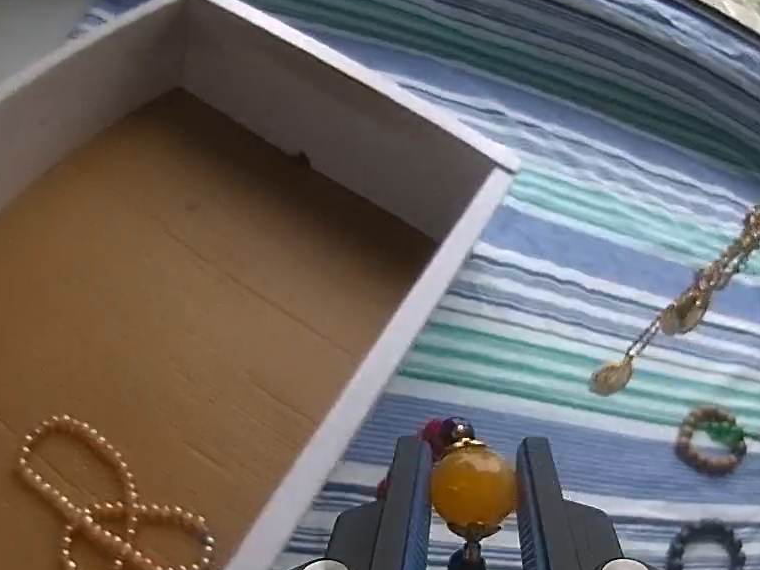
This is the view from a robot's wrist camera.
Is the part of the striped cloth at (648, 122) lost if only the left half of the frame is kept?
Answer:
yes
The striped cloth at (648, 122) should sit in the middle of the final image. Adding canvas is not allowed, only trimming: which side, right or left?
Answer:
left
